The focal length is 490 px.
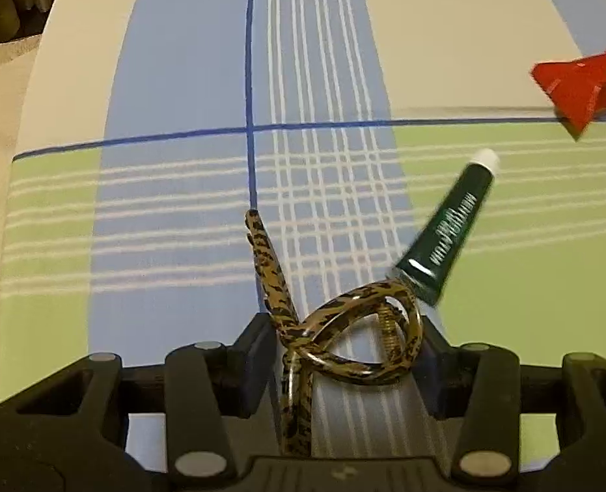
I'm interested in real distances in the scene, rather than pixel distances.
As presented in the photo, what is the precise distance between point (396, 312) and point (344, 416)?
0.159 feet

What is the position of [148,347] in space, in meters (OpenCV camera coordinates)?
(-0.062, 0.041, 0.187)

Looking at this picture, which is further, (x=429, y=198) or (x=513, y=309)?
(x=429, y=198)

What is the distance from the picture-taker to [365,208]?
0.216 metres

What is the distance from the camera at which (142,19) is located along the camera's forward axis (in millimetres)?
259

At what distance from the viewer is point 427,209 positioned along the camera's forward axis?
0.217m

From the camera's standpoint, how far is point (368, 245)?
20.9cm

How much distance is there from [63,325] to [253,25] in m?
0.190

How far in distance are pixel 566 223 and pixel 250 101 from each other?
0.171 metres

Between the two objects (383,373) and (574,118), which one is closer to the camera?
(383,373)

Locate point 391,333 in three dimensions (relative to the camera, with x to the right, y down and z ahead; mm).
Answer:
(29, 30, 159)

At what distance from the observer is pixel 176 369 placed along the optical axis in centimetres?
9.5

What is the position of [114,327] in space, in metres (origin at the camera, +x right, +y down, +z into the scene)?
(-0.078, 0.035, 0.190)

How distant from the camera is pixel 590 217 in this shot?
0.218m

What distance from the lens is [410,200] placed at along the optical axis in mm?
219

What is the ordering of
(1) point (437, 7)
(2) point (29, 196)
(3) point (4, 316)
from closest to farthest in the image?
(3) point (4, 316)
(2) point (29, 196)
(1) point (437, 7)

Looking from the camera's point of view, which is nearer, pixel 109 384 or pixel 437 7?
pixel 109 384

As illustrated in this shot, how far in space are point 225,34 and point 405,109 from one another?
0.363ft

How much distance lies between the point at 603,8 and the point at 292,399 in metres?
0.357

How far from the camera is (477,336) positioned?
0.193 metres

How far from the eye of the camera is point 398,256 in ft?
0.681

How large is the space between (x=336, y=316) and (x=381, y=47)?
0.170m

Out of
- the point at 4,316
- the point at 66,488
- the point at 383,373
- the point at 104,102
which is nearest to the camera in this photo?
the point at 66,488
